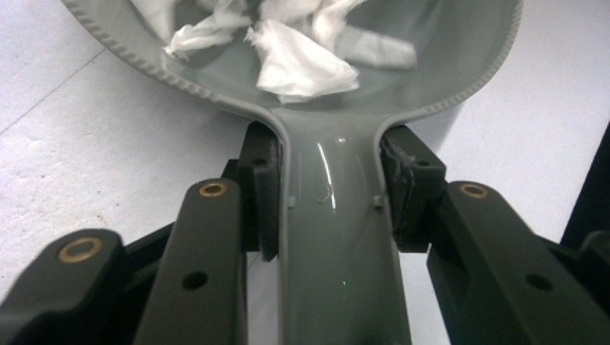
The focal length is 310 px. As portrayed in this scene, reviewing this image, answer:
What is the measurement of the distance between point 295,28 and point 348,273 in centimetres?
9.5

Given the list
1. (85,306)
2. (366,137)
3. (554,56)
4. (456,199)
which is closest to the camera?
(85,306)

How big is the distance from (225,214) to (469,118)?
0.125 m

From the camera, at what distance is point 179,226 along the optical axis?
0.208ft

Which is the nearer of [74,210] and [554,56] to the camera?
[74,210]

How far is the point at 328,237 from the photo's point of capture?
0.085 metres

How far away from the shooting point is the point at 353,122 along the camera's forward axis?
105mm

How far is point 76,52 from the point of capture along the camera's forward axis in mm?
113

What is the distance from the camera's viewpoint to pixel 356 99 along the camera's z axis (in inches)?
4.79

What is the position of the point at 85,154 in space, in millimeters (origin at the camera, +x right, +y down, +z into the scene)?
(-75, -6, 106)

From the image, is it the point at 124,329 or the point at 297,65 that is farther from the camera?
the point at 297,65

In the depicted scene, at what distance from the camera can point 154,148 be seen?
0.111 m

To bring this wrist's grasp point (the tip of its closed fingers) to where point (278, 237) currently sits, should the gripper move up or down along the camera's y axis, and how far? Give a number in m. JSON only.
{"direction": "down", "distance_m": 0.022}

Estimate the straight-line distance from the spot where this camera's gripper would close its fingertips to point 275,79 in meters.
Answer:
0.033

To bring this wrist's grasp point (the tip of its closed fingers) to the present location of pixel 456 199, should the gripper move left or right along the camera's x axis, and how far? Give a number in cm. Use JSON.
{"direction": "right", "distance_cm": 3.1}

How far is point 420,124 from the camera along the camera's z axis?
0.451 feet

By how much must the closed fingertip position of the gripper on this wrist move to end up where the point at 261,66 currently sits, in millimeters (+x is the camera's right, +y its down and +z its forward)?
(-21, -35, 10)

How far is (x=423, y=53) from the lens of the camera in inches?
5.30

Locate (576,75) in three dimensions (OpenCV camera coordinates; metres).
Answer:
(0.144, -0.052, 0.165)

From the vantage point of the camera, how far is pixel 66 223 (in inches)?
3.94

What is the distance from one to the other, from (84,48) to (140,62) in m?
0.050

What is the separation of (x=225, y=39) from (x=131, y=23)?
0.031 metres

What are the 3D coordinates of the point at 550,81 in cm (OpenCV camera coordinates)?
(12.7, -4.7, 16.0)

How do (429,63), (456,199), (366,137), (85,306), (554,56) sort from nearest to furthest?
(85,306) < (456,199) < (366,137) < (429,63) < (554,56)

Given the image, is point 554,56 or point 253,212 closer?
point 253,212

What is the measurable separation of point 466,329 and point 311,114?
77mm

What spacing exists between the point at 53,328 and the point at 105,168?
0.073m
